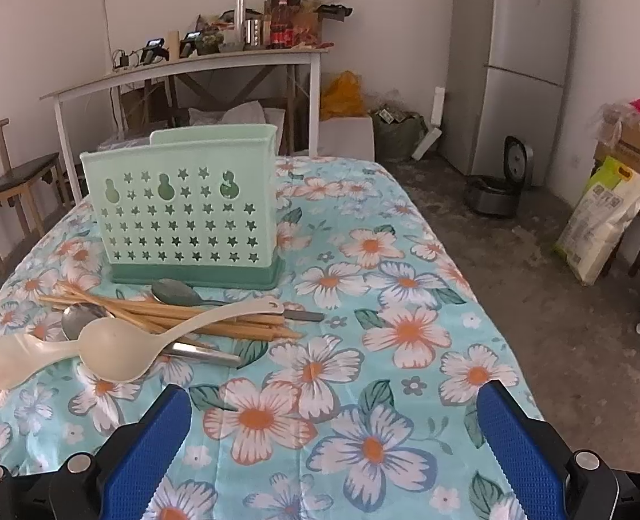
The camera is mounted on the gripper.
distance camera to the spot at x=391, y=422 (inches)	8.2
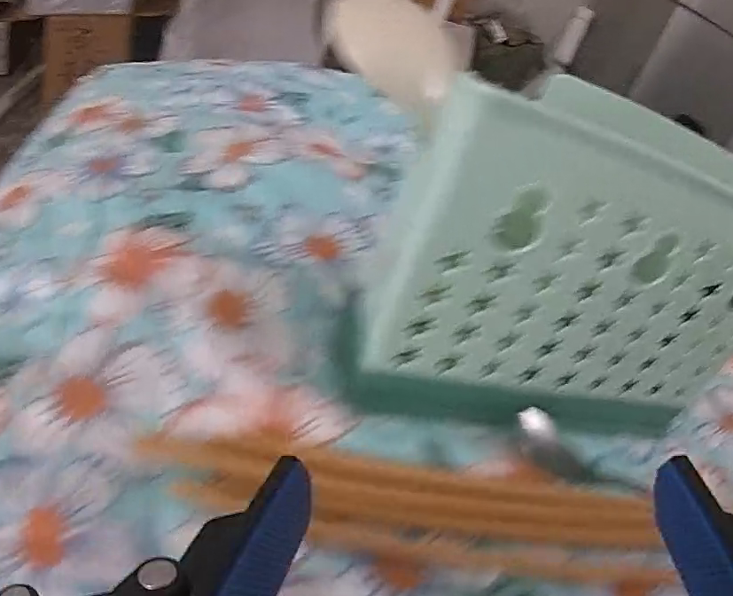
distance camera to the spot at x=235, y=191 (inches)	11.3
